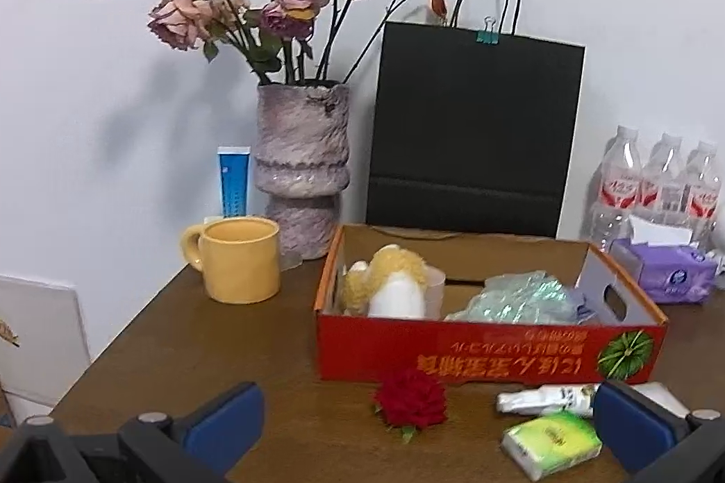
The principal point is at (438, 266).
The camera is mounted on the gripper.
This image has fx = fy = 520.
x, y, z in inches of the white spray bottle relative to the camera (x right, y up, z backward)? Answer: [3.8, -4.7, -16.4]
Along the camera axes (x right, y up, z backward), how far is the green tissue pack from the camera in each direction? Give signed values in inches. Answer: [3.6, -5.6, -14.5]
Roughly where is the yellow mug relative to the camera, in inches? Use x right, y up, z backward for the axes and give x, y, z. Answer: [-8.3, -0.4, -21.8]
